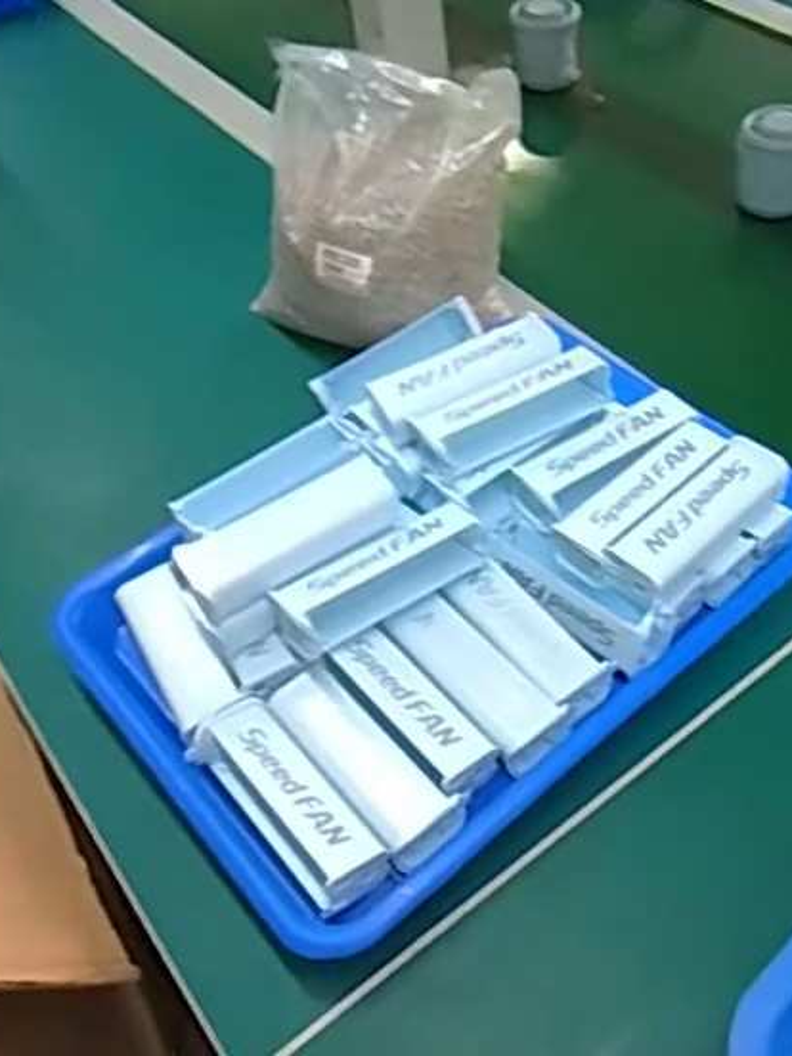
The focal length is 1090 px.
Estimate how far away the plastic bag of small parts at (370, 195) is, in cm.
64.5
